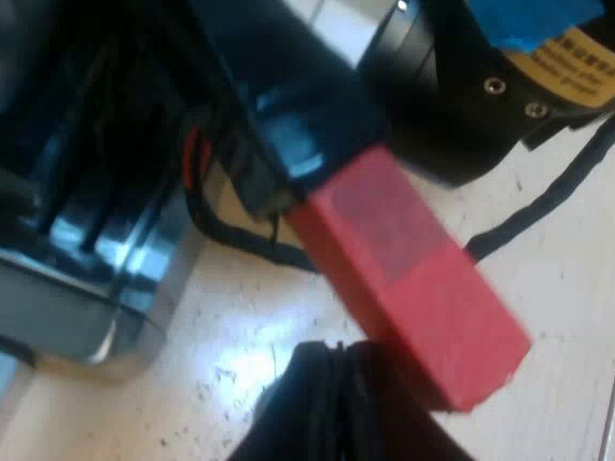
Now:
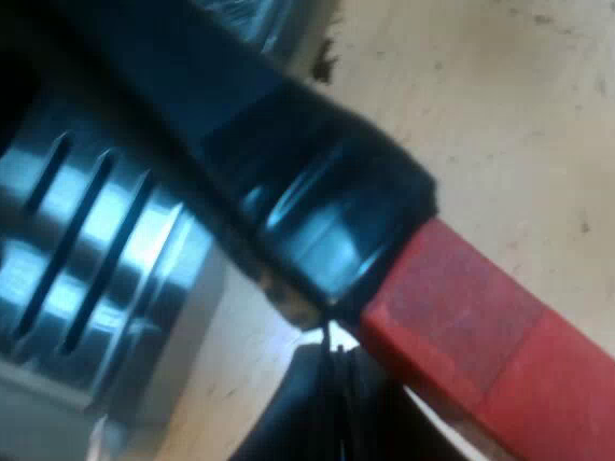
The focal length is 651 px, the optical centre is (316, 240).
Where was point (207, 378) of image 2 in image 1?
[193, 304]
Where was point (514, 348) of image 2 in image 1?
moved
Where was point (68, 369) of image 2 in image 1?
[86, 267]
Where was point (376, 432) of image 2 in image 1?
on the gripper
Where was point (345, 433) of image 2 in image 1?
on the gripper
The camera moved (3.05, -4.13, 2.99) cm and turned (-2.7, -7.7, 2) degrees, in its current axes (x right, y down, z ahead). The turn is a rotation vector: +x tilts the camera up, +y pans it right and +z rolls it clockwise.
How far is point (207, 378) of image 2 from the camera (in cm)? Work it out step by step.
Match in image 1: (193, 304)
Lens distortion: small
Corrected for the turn = (193, 304) rotated by (2.7, 7.7, -2) degrees = (284, 275)
Shift in y = 275 - 378 = -103 px
Pixels from centre = 275 - 240 = 35 px
Depth = (focal length * move down - pixels from centre * move ahead) / shift = (651 * (-4.13) - 35 * 2.99) / (-103) = (-2688.63 - 104.65) / (-103) = -2793.28 / (-103) = 27.1 cm
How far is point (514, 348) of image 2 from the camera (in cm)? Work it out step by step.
Match in image 1: it moved, so can't triangulate
Depth ~ 9.2 cm
